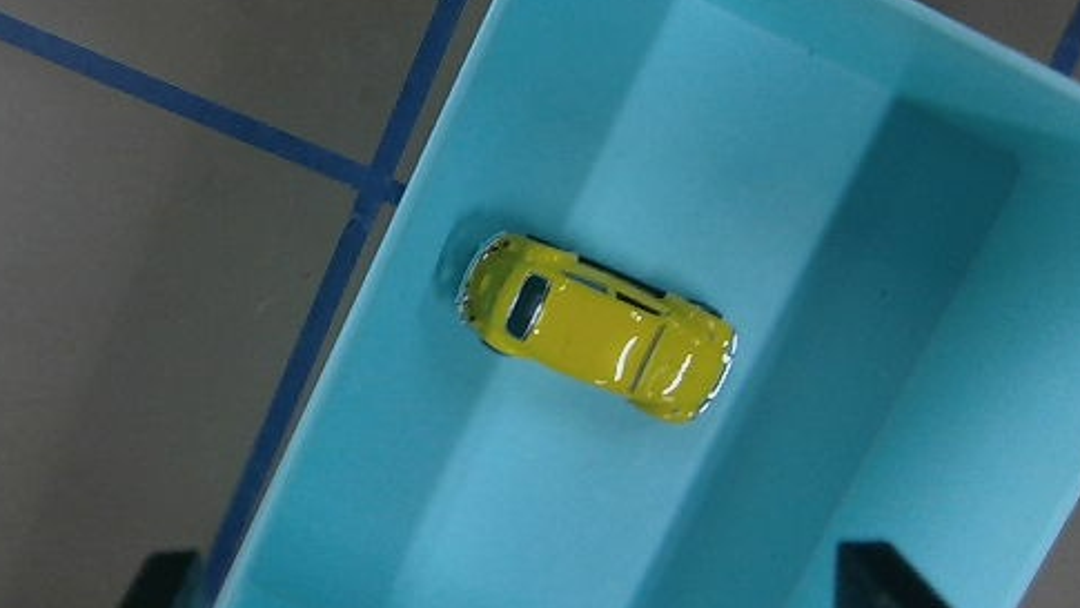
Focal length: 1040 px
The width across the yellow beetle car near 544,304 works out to 4.4 cm.
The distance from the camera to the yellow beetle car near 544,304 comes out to 38.4 cm.
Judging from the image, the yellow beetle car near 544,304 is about 11.1 cm long.
